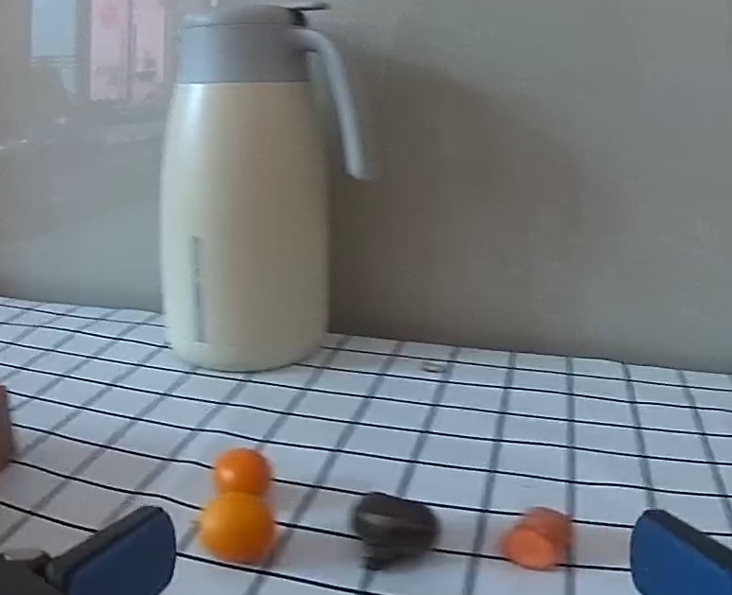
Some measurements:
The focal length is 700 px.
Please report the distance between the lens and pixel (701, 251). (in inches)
21 in
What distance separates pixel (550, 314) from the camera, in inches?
23 in
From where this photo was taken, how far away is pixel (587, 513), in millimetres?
358 mm
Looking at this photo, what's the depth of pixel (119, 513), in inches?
14 in
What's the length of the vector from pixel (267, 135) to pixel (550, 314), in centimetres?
28 cm
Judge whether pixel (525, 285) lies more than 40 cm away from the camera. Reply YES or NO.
YES
